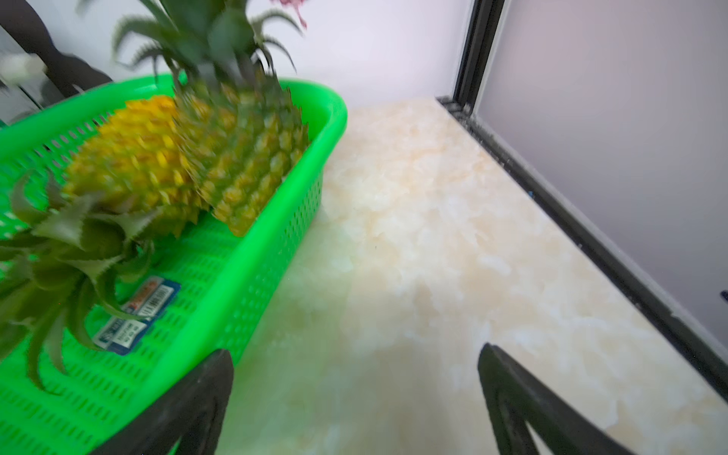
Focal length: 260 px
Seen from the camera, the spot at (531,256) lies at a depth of 8.8 in.
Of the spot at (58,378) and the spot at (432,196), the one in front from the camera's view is the spot at (58,378).
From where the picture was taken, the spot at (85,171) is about 7.2 in away.
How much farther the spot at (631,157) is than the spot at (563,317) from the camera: 2.3 in.
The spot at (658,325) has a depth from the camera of 7.3 in.
